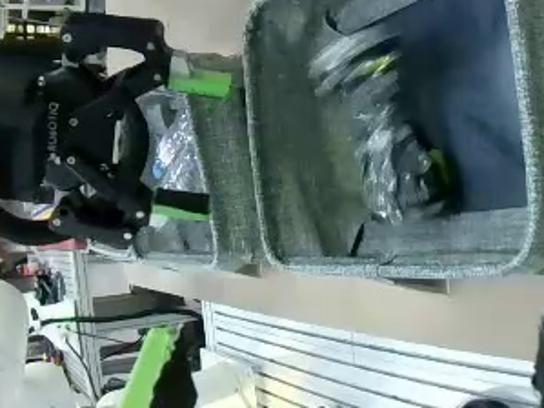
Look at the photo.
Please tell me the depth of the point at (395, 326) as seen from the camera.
52.9 centimeters
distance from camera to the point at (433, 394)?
69.4 centimeters
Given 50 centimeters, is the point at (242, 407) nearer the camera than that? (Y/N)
N
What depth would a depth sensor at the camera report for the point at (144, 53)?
37.1 centimeters
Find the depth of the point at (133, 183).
41.3 centimeters
